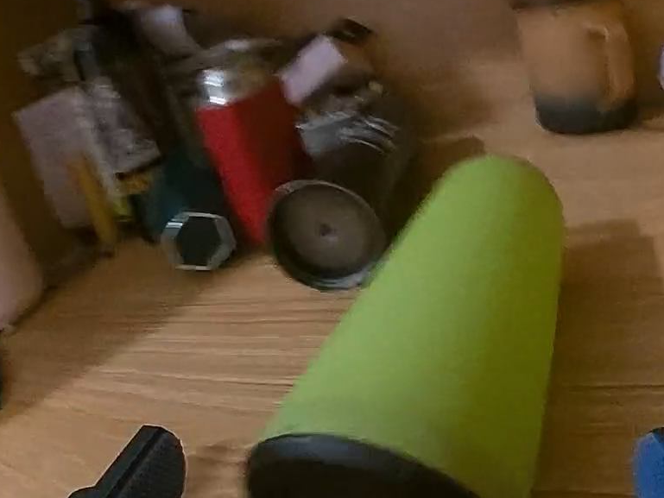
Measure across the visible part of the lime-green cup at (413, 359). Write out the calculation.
True span ≈ 5.9 cm
Edge pixels: (345, 316), (540, 440)
Apparent span = √((540 − 345)² + (440 − 316)²) = 231 px
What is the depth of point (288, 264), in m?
0.28
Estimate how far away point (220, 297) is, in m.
0.32
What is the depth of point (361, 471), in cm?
9.8
